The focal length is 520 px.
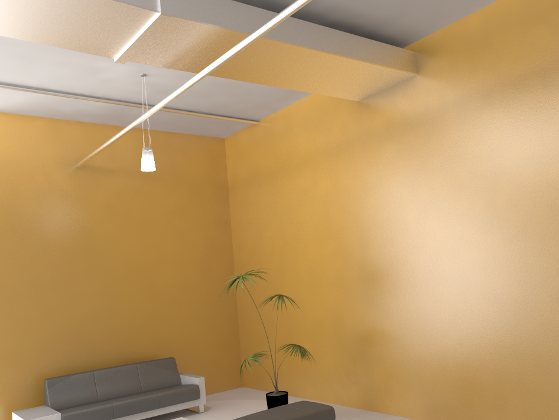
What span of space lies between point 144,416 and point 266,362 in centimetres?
230

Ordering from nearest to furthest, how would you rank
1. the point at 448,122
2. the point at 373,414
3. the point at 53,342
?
the point at 448,122
the point at 373,414
the point at 53,342

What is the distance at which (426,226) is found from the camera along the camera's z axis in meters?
6.19

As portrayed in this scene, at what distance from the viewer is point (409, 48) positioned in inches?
253

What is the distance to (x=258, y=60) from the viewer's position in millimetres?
5390

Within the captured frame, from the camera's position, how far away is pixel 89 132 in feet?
27.0

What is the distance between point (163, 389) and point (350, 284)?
3.03 metres

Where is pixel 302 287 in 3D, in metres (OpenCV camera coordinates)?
(0.35, 1.17, 7.95)

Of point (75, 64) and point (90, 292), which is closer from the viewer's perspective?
point (75, 64)

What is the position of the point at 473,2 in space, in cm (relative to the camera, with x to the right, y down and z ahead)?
(204, -218, 552)

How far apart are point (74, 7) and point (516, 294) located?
4838 mm

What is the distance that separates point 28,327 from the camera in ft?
23.8

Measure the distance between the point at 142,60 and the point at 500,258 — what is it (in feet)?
13.6

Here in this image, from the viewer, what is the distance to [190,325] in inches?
345

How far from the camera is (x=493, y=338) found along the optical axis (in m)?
5.49

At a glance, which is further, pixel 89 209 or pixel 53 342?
pixel 89 209

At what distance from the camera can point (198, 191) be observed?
9.26 m

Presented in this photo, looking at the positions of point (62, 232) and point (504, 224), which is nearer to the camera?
point (504, 224)

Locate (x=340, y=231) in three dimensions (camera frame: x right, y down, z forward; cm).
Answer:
(85, 29, 732)

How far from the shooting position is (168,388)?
24.7 feet

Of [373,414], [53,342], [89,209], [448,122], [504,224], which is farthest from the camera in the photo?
[89,209]

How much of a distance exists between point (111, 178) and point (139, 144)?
0.77 m

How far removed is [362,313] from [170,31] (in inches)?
169
